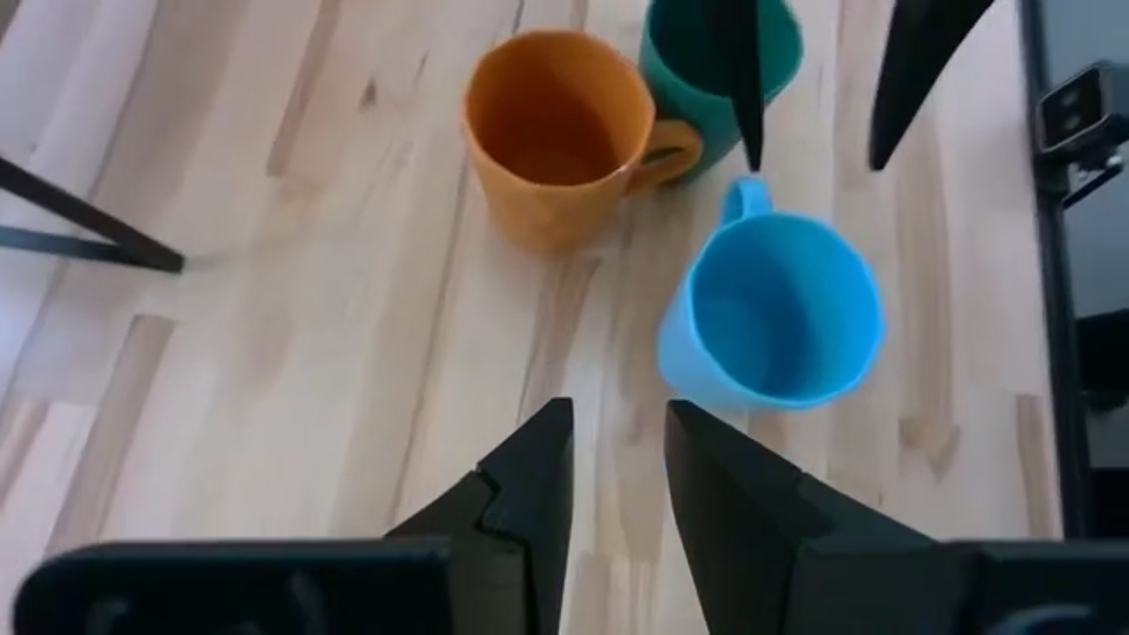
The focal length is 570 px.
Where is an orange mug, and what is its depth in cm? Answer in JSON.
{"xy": [567, 134], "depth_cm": 33.5}
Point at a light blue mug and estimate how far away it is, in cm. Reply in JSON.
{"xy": [773, 325], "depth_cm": 32.6}
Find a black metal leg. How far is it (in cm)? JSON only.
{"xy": [154, 254], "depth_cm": 29.9}
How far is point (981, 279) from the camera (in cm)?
36.3
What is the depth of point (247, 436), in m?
0.30
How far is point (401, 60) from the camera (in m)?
0.37
